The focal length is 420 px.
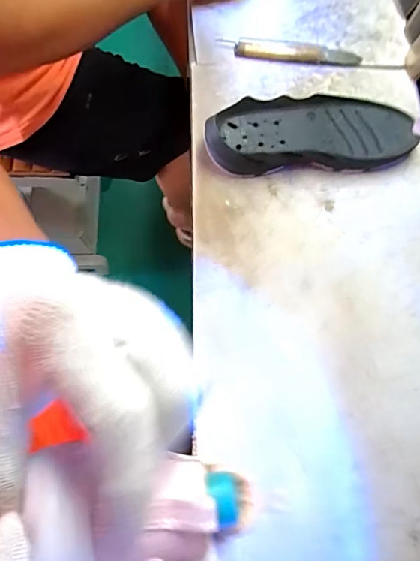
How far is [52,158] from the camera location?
0.773 meters

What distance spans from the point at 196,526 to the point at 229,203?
36.2cm

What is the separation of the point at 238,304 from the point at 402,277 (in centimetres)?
18.4

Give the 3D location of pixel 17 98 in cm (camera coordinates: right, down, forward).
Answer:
(-29.4, -27.9, 65.9)

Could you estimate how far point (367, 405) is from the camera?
1.332 feet

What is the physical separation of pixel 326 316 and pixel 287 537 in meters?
0.207

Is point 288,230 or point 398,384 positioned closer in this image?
point 398,384

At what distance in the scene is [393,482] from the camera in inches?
14.98

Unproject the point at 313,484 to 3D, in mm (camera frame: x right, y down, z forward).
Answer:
(93, 184, 376)

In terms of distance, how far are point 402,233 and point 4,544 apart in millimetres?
460

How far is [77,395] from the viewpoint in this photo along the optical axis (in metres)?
0.159

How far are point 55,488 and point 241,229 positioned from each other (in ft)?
1.113

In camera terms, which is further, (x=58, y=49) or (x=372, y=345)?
(x=58, y=49)

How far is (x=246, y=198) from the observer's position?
1.597 ft

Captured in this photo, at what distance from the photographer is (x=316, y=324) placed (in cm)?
43.4

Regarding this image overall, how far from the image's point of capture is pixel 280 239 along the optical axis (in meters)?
0.471

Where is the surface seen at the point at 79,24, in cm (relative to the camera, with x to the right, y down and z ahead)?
(-15.2, -29.9, 50.4)

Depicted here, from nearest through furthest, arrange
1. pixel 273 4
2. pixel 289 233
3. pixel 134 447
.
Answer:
pixel 134 447 < pixel 289 233 < pixel 273 4

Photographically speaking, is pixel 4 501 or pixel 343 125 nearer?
pixel 4 501

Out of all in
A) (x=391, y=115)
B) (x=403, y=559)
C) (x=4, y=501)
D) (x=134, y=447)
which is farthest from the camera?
(x=391, y=115)

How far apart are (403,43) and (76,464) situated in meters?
0.662

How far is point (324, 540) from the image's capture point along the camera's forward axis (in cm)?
35.8

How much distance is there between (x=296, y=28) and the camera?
59.6 cm
